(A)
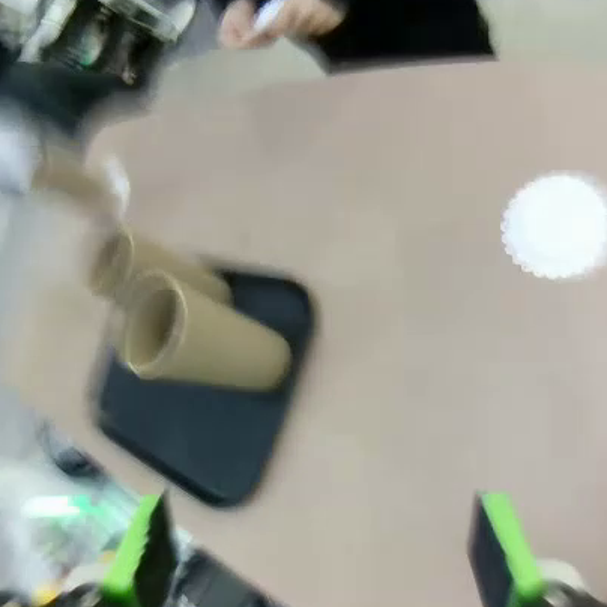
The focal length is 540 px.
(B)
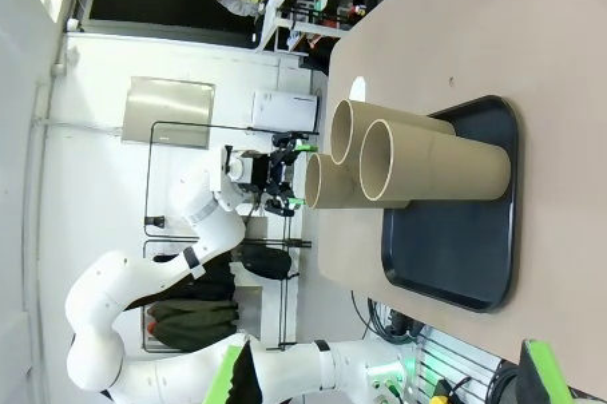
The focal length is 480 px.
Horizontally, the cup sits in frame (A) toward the left.
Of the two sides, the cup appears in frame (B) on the right.
